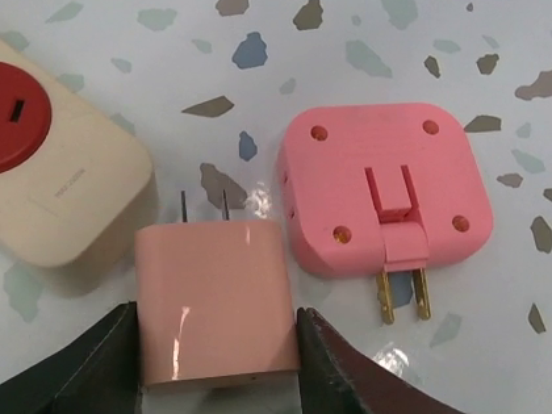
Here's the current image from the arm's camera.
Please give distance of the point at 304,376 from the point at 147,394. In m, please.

0.050 m

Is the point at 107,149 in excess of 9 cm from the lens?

Yep

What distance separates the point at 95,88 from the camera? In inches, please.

7.2 in

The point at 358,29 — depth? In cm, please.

21.5 cm

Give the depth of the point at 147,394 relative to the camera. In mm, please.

144 mm

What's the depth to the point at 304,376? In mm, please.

124 mm

